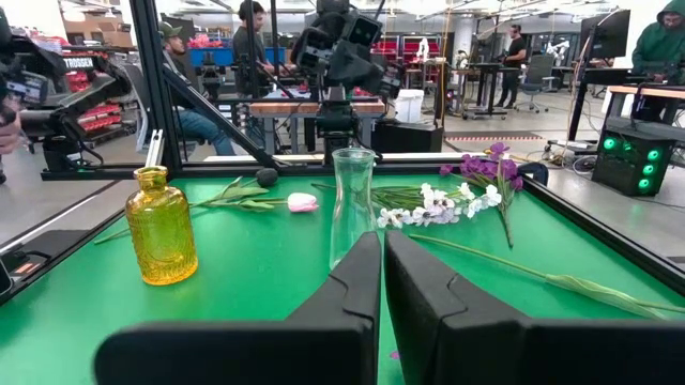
what depth is the spot at column 326, row 26 at
Use centimeters. Round it. Spell it out.
Answer: fifty-eight centimetres
Which is nearer to us in this shot, the spot at column 393, row 242 or the spot at column 193, row 193?
Answer: the spot at column 393, row 242
Which is farther away in this picture, the spot at column 432, row 305 or the spot at column 195, row 291?
Answer: the spot at column 195, row 291
Find the depth of the spot at column 233, row 250. Use centimeters. Round it. Spell it out.
Answer: forty-seven centimetres
What's the camera's distance to the spot at column 364, row 165, in centimeters? Round it. Spell it out.
Answer: thirty-five centimetres
